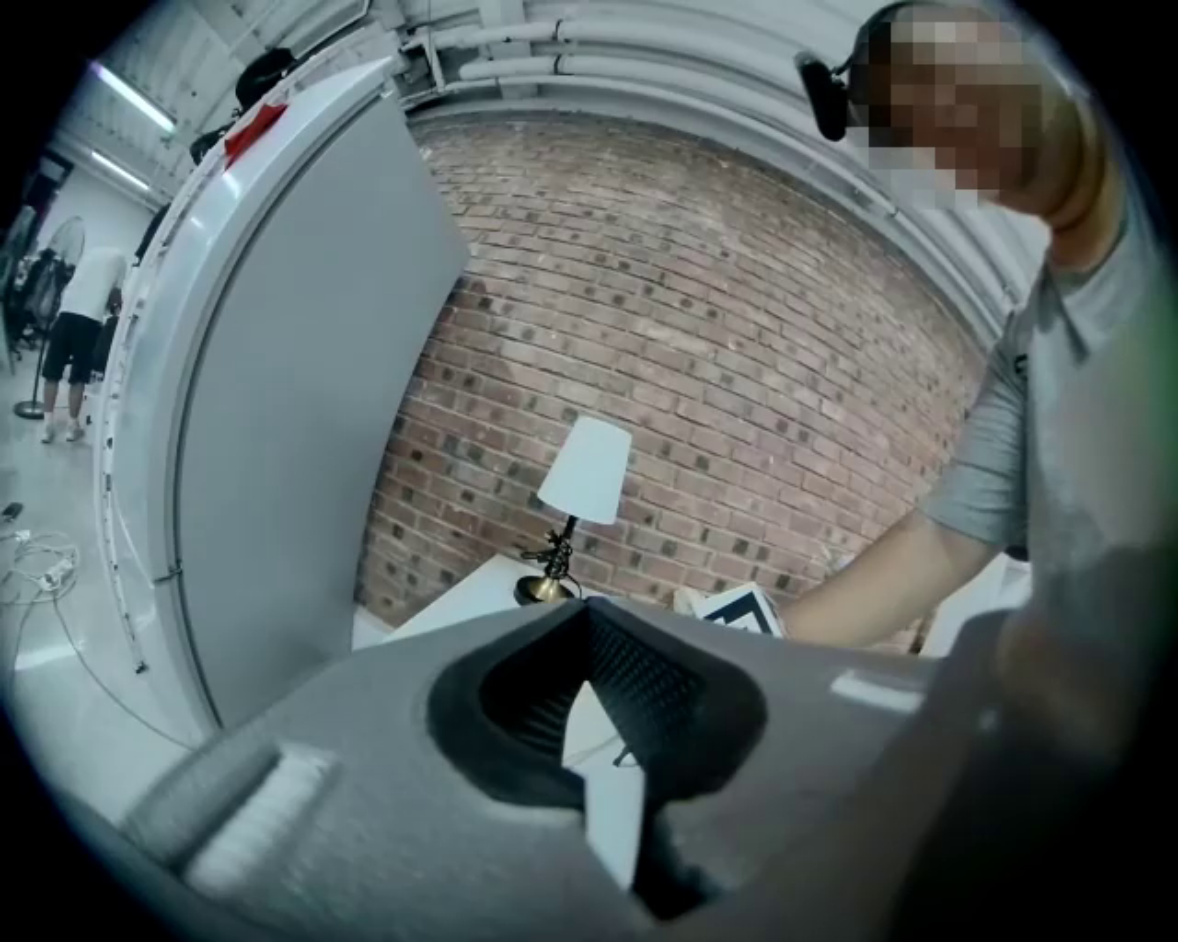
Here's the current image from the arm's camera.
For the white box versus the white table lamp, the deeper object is the white table lamp.
